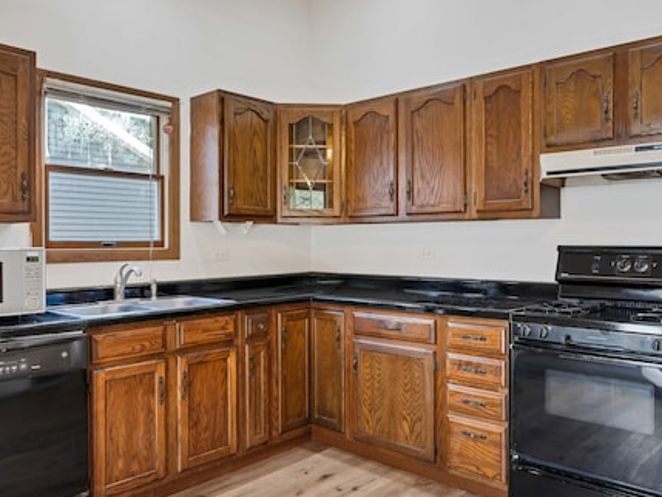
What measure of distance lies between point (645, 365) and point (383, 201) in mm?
1864

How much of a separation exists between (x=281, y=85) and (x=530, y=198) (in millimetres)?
2160

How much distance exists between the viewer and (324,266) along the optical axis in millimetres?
4488

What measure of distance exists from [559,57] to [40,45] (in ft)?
9.03

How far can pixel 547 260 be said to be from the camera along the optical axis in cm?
328

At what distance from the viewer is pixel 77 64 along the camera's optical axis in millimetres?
3313

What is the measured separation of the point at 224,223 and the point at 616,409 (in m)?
2.58

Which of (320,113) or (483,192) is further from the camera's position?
(320,113)

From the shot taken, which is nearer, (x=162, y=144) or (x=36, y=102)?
(x=36, y=102)

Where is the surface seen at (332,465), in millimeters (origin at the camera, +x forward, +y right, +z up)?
(3317, 9, -1260)

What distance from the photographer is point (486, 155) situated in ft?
10.5

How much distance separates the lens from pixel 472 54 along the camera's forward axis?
143 inches

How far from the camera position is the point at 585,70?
2.83 metres

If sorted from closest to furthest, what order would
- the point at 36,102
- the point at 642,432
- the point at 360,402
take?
the point at 642,432 < the point at 36,102 < the point at 360,402

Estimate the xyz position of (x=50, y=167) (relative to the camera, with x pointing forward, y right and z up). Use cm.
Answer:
(326, -156, 45)

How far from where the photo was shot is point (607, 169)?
2658mm

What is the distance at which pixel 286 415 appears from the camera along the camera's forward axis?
3.51 m

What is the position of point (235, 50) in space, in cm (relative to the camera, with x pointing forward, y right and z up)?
(408, -67, 138)

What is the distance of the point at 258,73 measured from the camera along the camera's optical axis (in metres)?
4.21

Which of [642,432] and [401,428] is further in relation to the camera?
[401,428]

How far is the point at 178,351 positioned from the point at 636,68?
2.60 metres

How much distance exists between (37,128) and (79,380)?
130cm

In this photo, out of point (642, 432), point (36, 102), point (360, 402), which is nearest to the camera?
point (642, 432)
